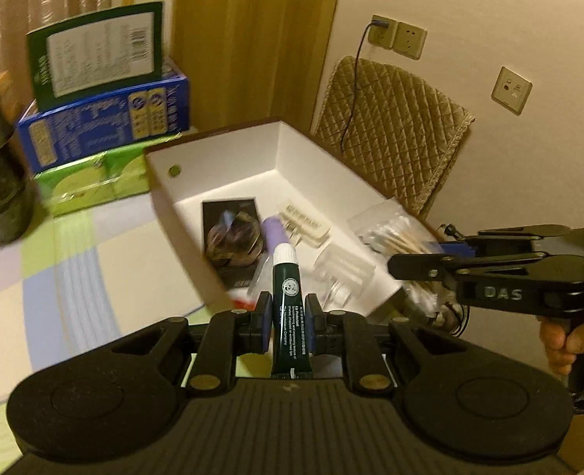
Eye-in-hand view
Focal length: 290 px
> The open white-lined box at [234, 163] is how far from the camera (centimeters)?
48.1
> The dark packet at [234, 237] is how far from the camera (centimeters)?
32.0
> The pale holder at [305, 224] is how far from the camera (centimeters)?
42.8
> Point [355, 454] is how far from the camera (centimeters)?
4.0
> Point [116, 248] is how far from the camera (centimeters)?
37.7
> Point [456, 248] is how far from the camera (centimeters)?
20.2
